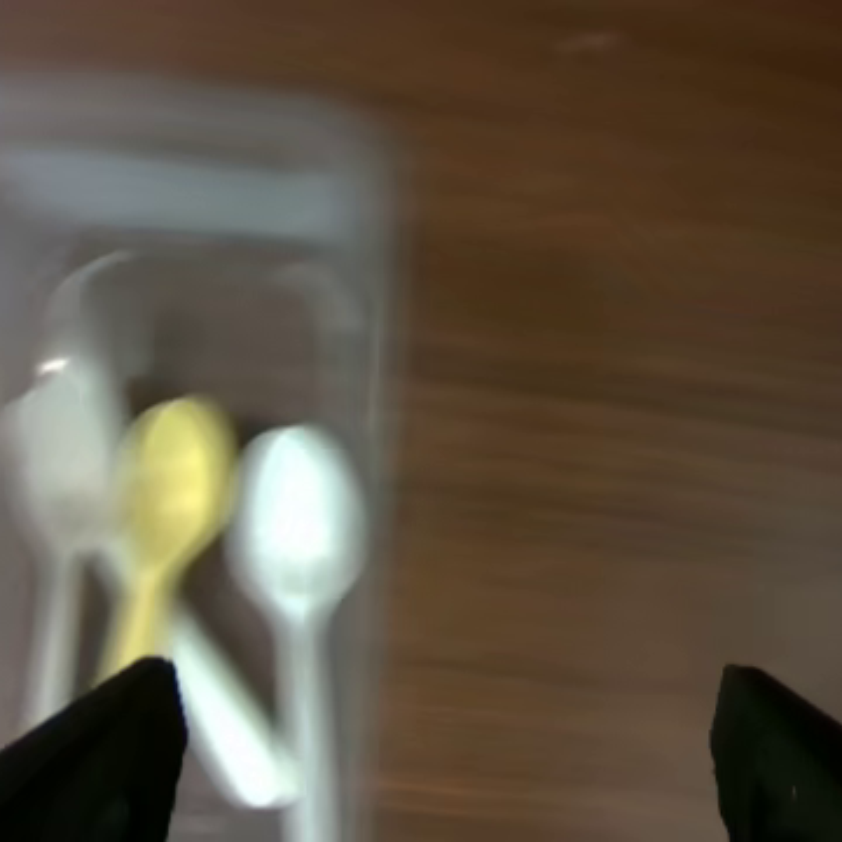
pointing line of jaws within 4cm of the spoon located at x=300, y=525
Reply YES or NO. Answer: NO
How far forward of the tool tip is the spoon located at x=300, y=525, along the tool axis? Answer: 14.0cm
